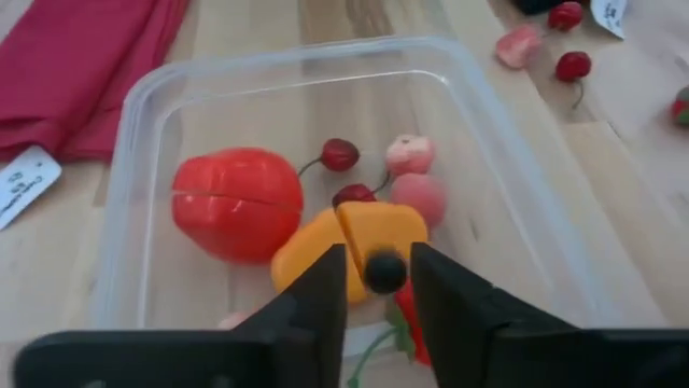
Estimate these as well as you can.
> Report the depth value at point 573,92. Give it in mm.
263 millimetres
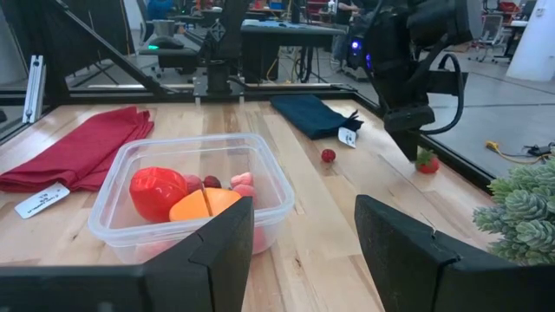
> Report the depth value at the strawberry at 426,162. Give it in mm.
440 millimetres
